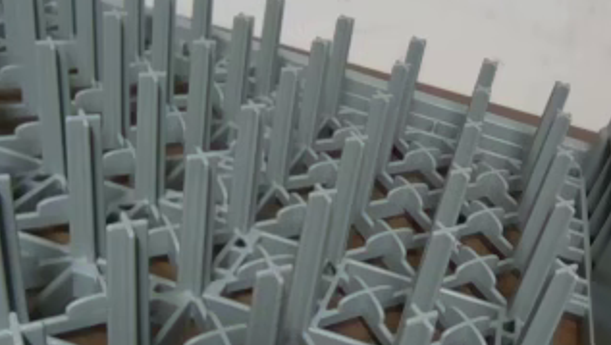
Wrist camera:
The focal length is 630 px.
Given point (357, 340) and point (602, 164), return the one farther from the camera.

point (602, 164)

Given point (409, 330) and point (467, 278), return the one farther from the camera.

point (467, 278)

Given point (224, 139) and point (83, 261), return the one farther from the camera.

point (224, 139)

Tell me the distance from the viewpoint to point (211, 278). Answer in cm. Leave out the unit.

32.5

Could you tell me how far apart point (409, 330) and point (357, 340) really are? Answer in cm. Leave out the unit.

10.5

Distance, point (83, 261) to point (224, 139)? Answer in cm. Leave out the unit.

14.5

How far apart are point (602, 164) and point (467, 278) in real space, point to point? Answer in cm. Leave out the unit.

17.0

